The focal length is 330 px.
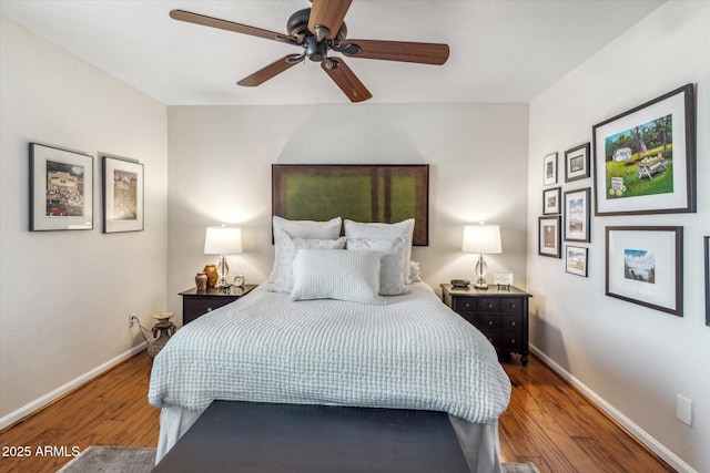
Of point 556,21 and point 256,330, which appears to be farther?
point 556,21

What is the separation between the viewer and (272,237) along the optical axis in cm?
359

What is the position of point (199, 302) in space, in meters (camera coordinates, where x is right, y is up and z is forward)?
(-1.42, -0.61, 3.02)

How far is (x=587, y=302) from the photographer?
2566mm

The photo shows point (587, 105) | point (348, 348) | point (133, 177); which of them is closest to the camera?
point (348, 348)

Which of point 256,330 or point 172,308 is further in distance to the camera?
point 172,308

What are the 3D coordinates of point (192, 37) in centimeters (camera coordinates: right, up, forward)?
(-113, 138, 230)

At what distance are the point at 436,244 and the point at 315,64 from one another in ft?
6.84

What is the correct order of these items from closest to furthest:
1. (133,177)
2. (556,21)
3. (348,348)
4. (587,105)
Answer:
(348,348) < (556,21) < (587,105) < (133,177)

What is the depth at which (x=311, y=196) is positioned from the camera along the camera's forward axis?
11.6ft

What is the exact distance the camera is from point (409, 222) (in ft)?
10.1

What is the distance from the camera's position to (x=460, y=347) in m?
1.52

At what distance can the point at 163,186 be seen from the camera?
3.60 m

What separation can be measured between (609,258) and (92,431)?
11.7ft

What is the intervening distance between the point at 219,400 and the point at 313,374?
49 centimetres

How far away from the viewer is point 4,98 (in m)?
2.09

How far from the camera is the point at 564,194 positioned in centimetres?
287

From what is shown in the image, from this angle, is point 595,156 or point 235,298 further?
point 235,298

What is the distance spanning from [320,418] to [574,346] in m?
2.33

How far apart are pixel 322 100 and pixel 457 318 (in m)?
2.59

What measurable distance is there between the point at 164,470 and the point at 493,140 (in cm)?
365

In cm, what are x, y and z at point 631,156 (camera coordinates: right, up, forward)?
(175, 51, 210)

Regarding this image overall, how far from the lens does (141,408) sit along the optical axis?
2334 millimetres
